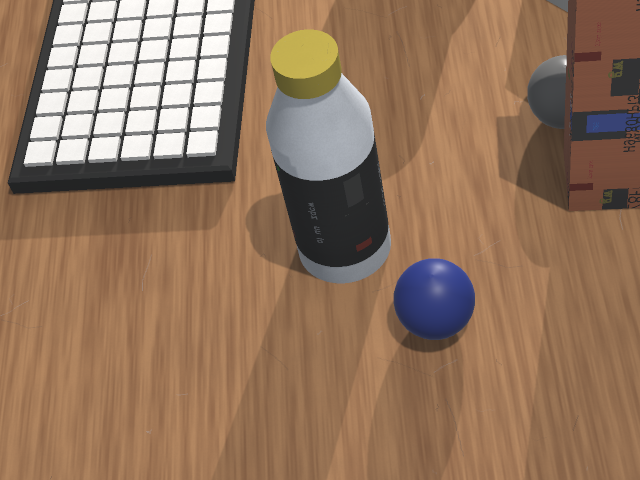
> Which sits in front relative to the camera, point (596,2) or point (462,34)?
point (596,2)
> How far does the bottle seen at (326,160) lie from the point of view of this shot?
roughly 551 mm
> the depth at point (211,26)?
roughly 735 mm
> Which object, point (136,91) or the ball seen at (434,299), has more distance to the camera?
point (136,91)
